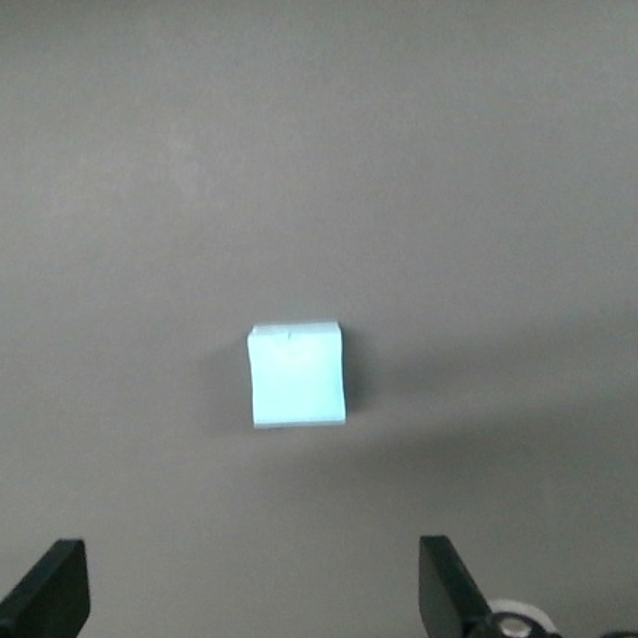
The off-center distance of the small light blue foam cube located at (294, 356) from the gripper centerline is 12 millimetres to the right.
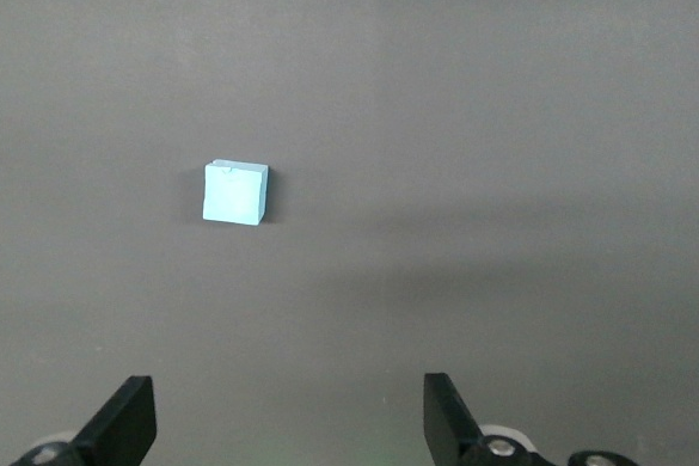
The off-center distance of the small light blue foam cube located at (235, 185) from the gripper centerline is 80 millimetres to the left.
